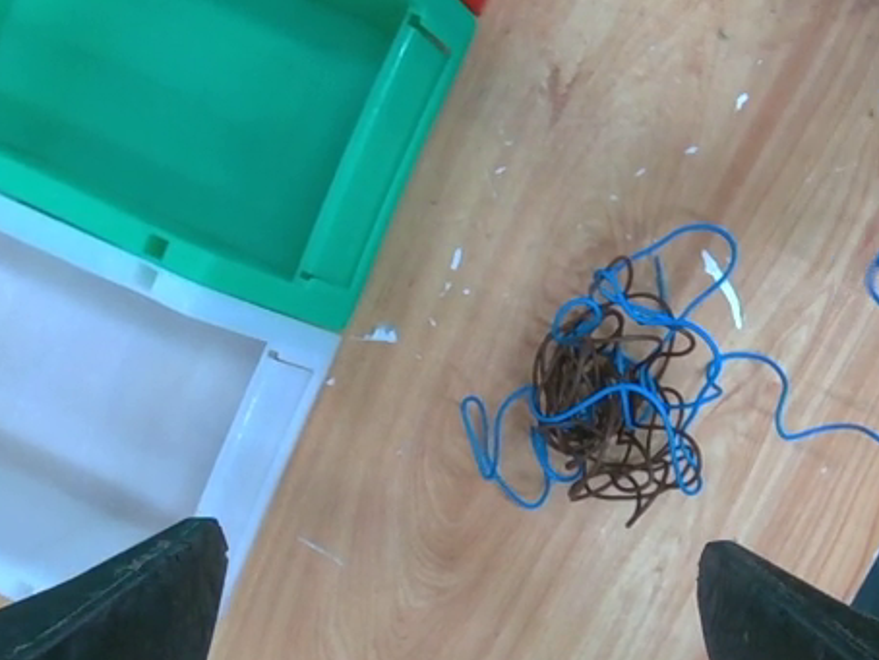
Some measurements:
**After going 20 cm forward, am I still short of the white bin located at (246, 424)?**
no

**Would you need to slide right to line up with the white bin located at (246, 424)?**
no

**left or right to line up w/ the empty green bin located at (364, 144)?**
left

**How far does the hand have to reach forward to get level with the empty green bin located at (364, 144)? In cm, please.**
17.7

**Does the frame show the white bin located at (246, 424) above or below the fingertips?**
above

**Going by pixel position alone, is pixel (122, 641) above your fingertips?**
no

